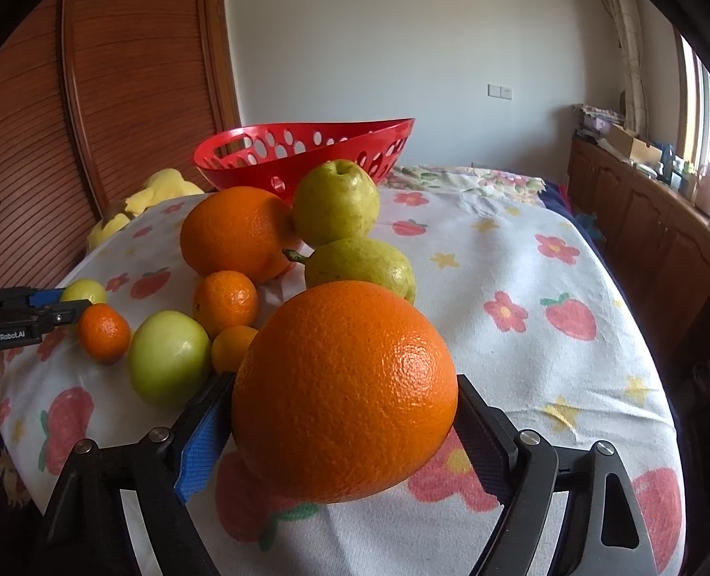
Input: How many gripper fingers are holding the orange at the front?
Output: Two
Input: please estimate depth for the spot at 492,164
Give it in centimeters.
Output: 182.1
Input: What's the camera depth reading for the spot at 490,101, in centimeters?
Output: 153.5
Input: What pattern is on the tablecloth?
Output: The tablecloth is printed with strawberries and flowers on a white background.
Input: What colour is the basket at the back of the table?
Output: Red
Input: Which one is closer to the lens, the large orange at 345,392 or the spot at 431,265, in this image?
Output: large orange at 345,392
